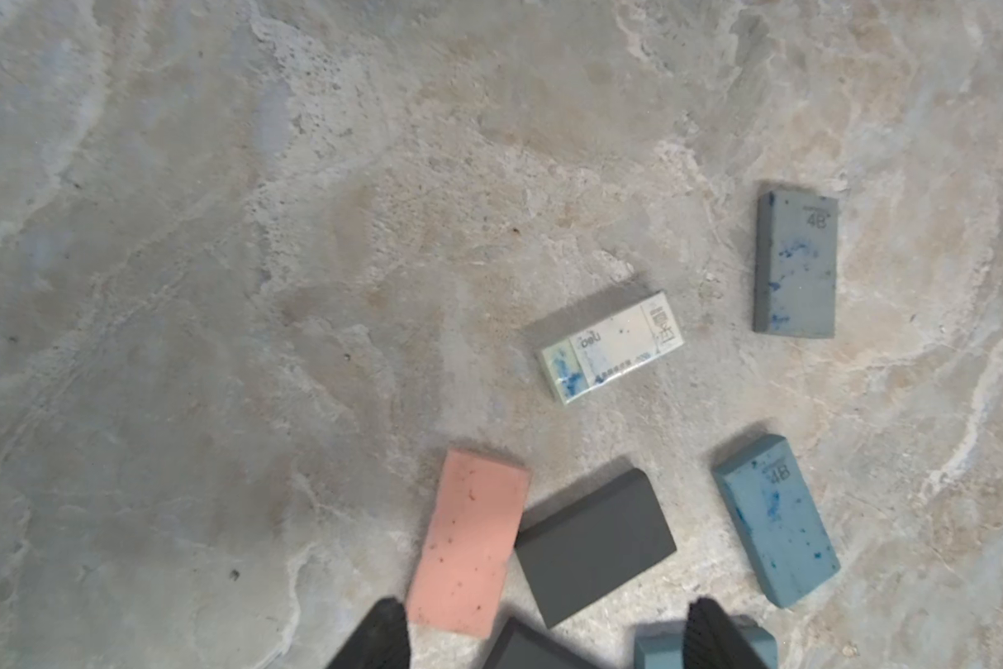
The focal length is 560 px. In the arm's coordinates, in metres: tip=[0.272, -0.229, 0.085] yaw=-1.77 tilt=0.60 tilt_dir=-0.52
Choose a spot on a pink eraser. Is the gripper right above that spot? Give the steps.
Pink eraser: at (453, 597)
Spot straight below the gripper: (503, 518)
Offset right in the image ≈ -0.013 m
Offset up in the image ≈ -0.019 m
Image right, in the arm's axes = (cos(yaw), sin(yaw)) = (cos(-1.77), sin(-1.77)) = (-0.198, -0.980)
Image up, in the arm's axes = (-sin(yaw), cos(yaw)) = (0.980, -0.198)
Move = offset right × image right + offset up × image up = -0.013 × (-0.198, -0.980) + (-0.019) × (0.980, -0.198) = (-0.016, 0.017) m
New position = tip + move = (0.272, -0.229) + (-0.016, 0.017) = (0.256, -0.212) m
Length of the move = √((-0.016)² + 0.017²) = 0.023 m
Lined up (within 0.02 m)? 0.023 ≥ 0.02, so no
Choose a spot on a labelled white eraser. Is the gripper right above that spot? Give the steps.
Labelled white eraser: at (635, 335)
Spot straight below the gripper: (503, 518)
Offset right in the image ≈ 0.039 m
Offset up in the image ≈ 0.049 m
Image right, in the arm's axes = (cos(yaw), sin(yaw)) = (cos(-1.77), sin(-1.77)) = (-0.198, -0.980)
Image up, in the arm's axes = (-sin(yaw), cos(yaw)) = (0.980, -0.198)
Move = offset right × image right + offset up × image up = 0.039 × (-0.198, -0.980) + 0.049 × (0.980, -0.198) = (0.040, -0.048) m
New position = tip + move = (0.272, -0.229) + (0.040, -0.048) = (0.312, -0.277) m
Length of the move = √(0.040² + (-0.048)²) = 0.062 m
Lined up (within 0.02 m)? 0.062 ≥ 0.02, so no
